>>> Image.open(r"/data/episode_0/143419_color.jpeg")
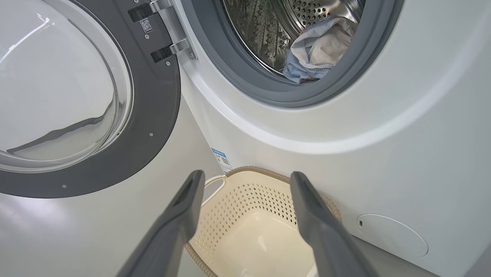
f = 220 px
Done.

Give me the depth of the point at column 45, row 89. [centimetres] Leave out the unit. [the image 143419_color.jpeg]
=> 33
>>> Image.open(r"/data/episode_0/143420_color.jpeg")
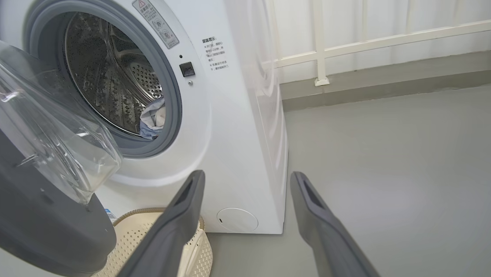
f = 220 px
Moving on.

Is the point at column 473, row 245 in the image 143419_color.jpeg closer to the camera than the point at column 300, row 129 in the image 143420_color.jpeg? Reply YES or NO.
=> YES.
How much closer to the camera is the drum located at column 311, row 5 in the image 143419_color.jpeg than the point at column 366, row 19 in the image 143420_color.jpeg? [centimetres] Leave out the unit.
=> 40
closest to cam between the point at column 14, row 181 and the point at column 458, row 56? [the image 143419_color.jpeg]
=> point at column 458, row 56
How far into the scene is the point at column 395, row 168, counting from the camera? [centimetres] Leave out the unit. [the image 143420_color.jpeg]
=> 63
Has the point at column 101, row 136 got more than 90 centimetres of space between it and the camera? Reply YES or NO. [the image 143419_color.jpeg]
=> NO.
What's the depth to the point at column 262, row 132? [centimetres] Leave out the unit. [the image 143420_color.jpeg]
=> 40
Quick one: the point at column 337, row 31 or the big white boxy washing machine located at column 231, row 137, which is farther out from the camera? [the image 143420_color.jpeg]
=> point at column 337, row 31
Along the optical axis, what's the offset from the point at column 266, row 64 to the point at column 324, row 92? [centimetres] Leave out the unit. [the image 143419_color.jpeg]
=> -13
